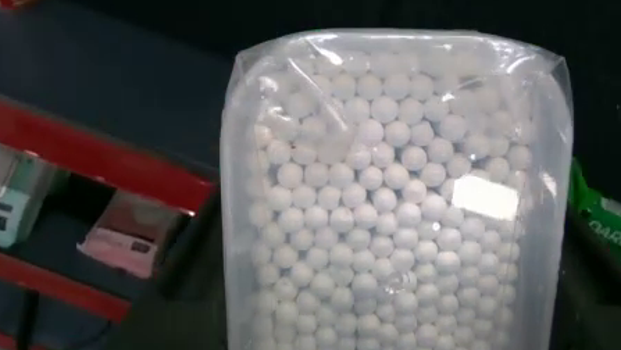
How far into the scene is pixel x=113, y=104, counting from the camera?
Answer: About 40.9 cm.
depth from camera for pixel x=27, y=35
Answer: 44.3 cm or so.
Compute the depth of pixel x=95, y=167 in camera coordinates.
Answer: It's 39.8 cm away.
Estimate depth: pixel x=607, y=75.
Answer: Looks like 52.5 cm.
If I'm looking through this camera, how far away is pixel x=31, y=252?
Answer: 75.4 cm, roughly.
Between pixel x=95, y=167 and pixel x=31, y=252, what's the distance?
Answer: My estimate is 46.1 cm.
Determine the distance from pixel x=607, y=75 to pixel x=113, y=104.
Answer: 54.6 cm
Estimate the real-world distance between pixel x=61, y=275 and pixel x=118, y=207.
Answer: Looks like 13.4 cm.
